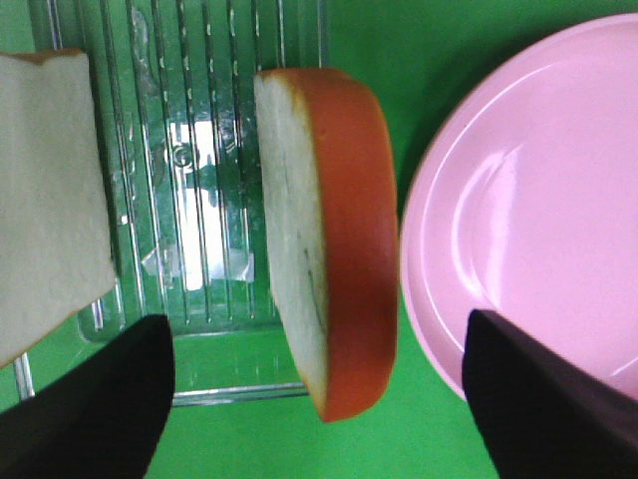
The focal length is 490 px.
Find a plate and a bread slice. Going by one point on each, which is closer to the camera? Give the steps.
Plate: pixel (519, 227), depth ≈ 25.5 cm
Bread slice: pixel (56, 266), depth ≈ 19.2 cm
Compare the depths: 19.2 < 25.5
Closer: bread slice
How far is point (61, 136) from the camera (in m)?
0.20
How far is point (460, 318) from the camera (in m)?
0.26
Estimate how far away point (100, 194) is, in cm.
22.9
